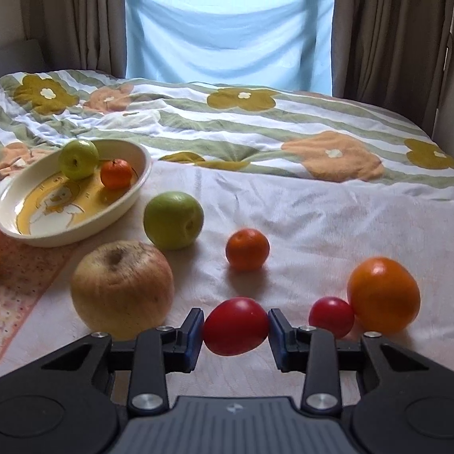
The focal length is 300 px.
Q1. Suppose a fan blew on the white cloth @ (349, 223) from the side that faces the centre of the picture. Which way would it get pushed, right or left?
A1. right

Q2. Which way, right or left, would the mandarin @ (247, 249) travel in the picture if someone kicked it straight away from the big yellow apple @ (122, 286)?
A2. right

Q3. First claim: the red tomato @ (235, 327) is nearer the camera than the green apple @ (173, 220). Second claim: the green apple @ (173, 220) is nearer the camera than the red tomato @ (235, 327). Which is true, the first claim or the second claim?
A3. the first claim

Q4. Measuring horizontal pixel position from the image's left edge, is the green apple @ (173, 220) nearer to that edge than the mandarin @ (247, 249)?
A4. yes

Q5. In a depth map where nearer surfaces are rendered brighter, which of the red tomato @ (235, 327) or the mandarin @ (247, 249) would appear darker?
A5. the mandarin

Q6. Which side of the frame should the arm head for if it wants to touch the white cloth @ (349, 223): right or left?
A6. right

